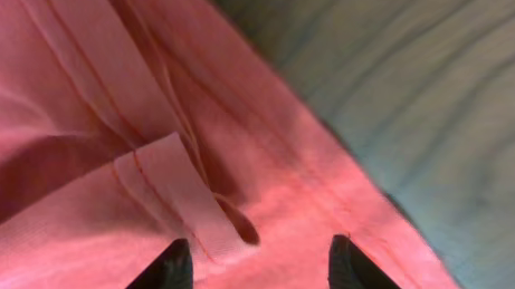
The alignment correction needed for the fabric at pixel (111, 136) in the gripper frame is 2 in left and 1 in up.
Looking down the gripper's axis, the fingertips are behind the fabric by 1 in.
